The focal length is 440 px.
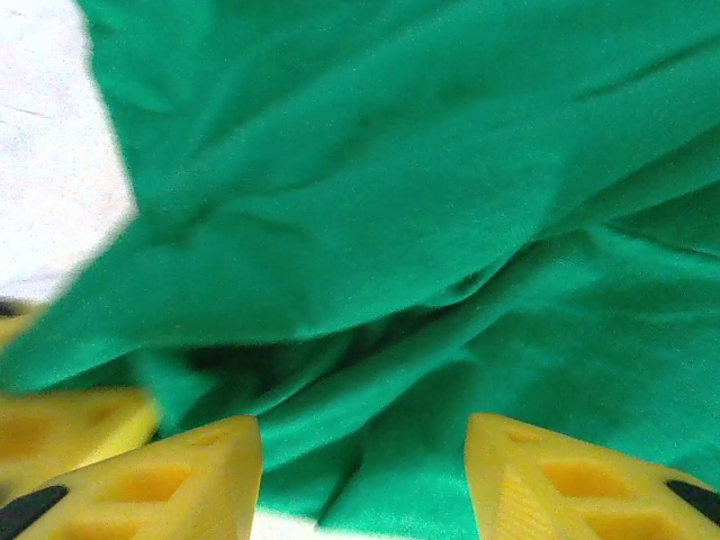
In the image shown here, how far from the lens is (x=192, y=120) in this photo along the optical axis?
0.632ft

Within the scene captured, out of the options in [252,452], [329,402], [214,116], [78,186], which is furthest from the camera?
[78,186]

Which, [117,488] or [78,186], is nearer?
[117,488]

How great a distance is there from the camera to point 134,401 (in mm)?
101

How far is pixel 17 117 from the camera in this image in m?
0.234

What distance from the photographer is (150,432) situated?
10.5 centimetres

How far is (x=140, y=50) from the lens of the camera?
0.655 ft

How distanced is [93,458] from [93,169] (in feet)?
0.592

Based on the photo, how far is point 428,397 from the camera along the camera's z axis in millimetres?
139

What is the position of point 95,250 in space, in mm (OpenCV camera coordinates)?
(-133, -11, 224)

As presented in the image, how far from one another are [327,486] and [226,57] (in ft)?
0.564

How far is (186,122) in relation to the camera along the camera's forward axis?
0.644 feet

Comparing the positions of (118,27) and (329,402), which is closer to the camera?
(329,402)

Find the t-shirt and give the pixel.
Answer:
[428,203]

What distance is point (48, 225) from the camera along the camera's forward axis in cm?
23.1

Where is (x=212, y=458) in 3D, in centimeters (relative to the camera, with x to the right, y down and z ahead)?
(-2.3, 3.1, 7.2)

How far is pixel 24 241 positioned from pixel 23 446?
19.4 centimetres
